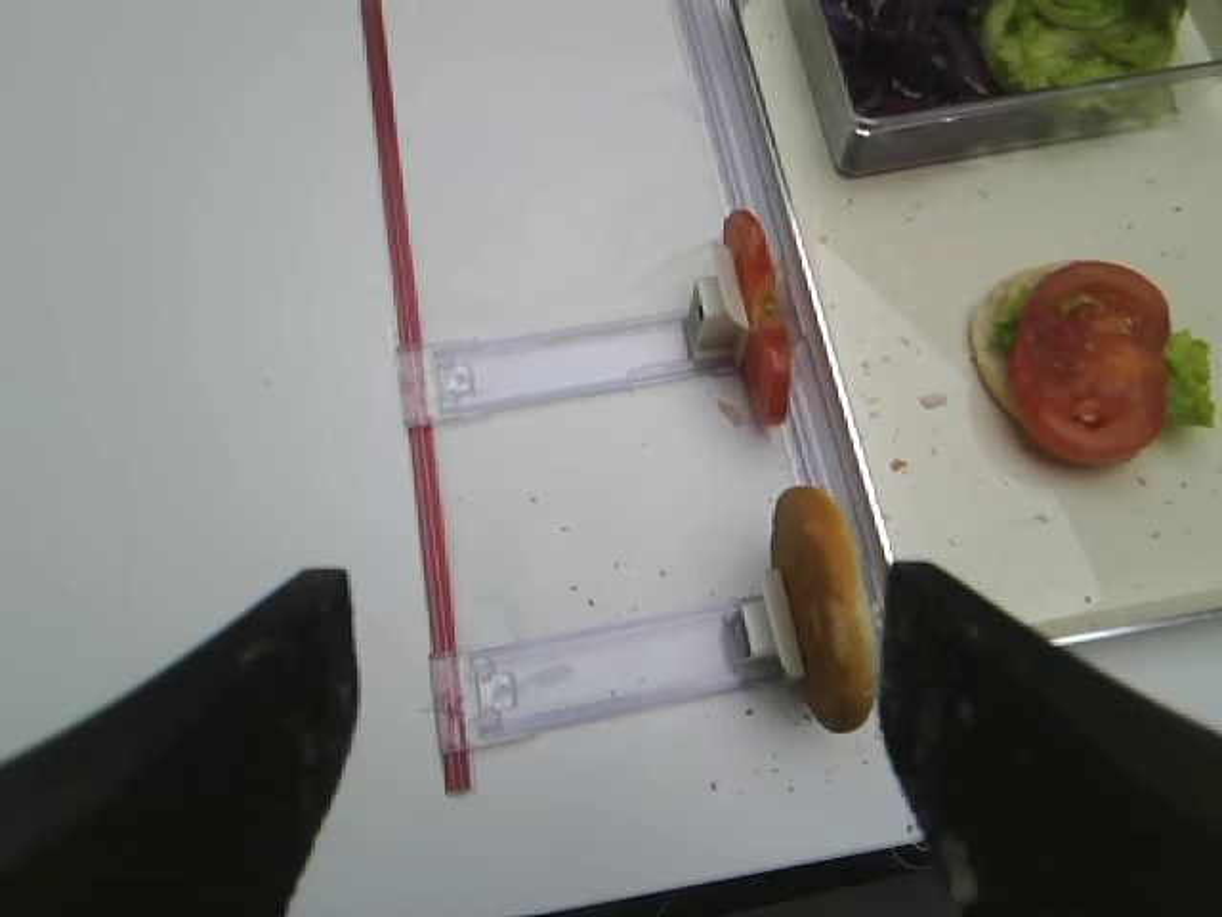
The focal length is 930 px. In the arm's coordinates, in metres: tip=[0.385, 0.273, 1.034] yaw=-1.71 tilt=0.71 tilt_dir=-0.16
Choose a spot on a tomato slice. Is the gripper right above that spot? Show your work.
Tomato slice: at (1089, 363)
Going straight down, the gripper lands at: (603, 704)
Gap right in the image ≈ 0.203 m
Gap up in the image ≈ 0.132 m
Image right, in the arm's axes = (cos(yaw), sin(yaw)) = (cos(-1.71), sin(-1.71)) = (-0.139, -0.990)
Image up, in the arm's axes = (-sin(yaw), cos(yaw)) = (0.990, -0.139)
Move = gap right × image right + gap up × image up = 0.203 × (-0.139, -0.990) + 0.132 × (0.990, -0.139) = (0.102, -0.219) m
Goal = tip + move = (0.385, 0.273) + (0.102, -0.219) = (0.487, 0.054) m
Length of the move = √(0.102² + (-0.219)²) = 0.242 m
Lined up (within 0.02 m)? 0.242 ≥ 0.02, so no
